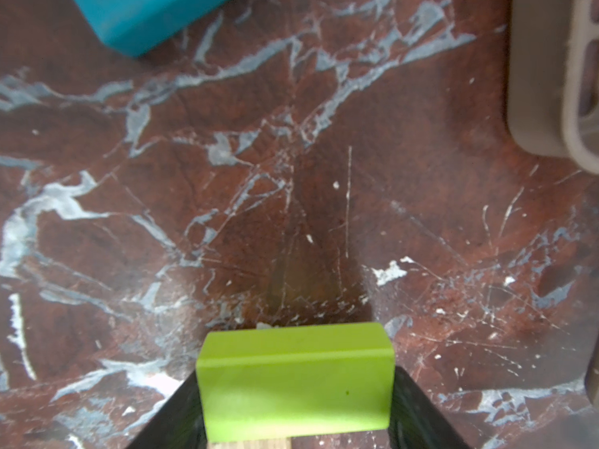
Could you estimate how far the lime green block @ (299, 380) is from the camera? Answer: The lime green block @ (299, 380) is at a depth of 8.1 centimetres.
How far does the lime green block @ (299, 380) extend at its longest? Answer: The span of the lime green block @ (299, 380) along its longest direction is 6.0 centimetres.
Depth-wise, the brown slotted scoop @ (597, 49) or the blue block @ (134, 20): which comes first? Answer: Checking the brown slotted scoop @ (597, 49) against the blue block @ (134, 20), the one with less depth is the blue block.
